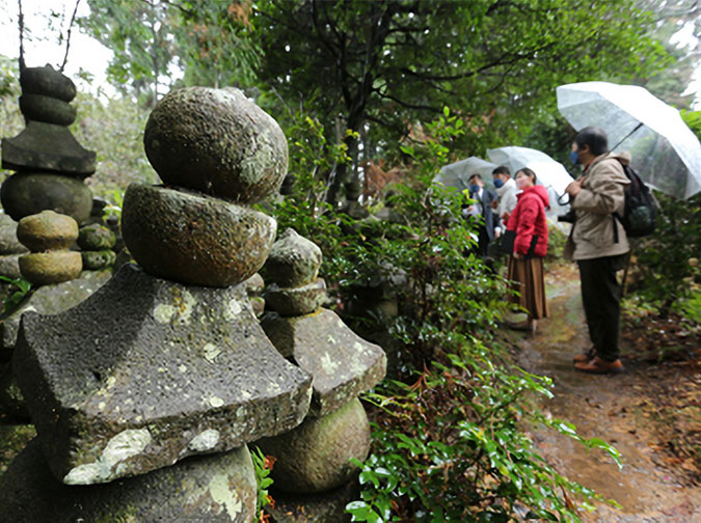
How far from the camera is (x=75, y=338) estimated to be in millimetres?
902

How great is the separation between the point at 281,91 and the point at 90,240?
4.56 m

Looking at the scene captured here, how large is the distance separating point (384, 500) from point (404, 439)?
23 centimetres

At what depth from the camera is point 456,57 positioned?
5.86 meters

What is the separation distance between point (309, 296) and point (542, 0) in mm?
5994

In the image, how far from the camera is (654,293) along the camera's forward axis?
4617 mm

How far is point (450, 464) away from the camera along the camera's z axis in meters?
1.44

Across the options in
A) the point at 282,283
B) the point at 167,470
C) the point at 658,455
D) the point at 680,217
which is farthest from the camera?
the point at 680,217

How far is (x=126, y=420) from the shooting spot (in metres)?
0.75

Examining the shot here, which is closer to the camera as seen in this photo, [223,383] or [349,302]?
[223,383]

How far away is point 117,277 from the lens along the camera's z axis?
1004mm

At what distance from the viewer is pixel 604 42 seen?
5.46 meters

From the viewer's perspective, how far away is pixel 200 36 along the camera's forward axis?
3941 millimetres

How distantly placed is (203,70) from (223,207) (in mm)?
4351

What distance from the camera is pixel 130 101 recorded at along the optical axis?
12.5 m

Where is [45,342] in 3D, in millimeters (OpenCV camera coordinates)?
(-750, 200, 899)

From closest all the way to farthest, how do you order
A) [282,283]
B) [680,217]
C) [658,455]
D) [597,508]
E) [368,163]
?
[282,283] < [597,508] < [658,455] < [680,217] < [368,163]

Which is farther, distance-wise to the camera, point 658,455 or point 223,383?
point 658,455

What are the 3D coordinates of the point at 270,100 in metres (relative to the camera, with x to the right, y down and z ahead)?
(-1.39, -2.80, 6.36)

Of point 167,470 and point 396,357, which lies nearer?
point 167,470

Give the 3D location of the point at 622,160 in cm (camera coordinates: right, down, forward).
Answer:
(242, -90, 325)

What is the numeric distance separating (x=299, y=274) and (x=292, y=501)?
2.91 ft

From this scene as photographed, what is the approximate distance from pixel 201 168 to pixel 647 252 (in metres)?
5.69
